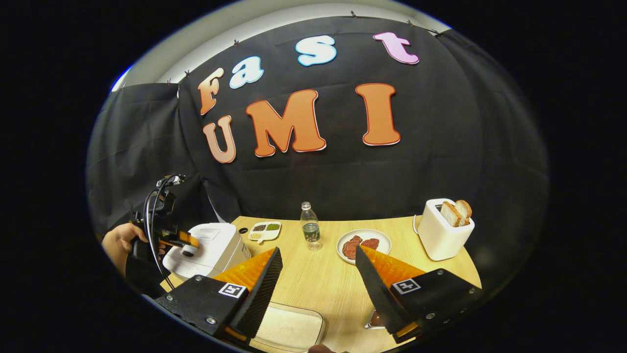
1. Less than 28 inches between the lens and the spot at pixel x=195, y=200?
no
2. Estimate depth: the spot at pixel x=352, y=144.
roughly 25.1 inches
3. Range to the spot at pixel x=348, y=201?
roughly 29.1 inches
